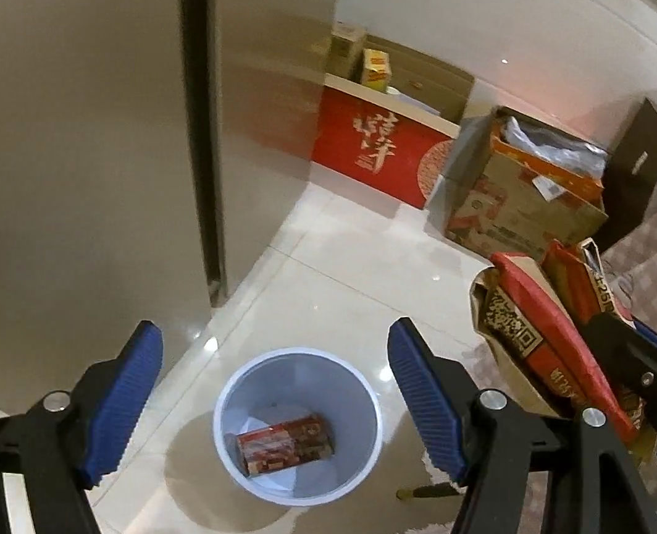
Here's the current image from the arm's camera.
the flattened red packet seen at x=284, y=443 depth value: 677 mm
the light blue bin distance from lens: 659 mm
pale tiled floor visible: yes
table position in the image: not in frame
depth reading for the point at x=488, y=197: 970 mm
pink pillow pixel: no pink pillow visible
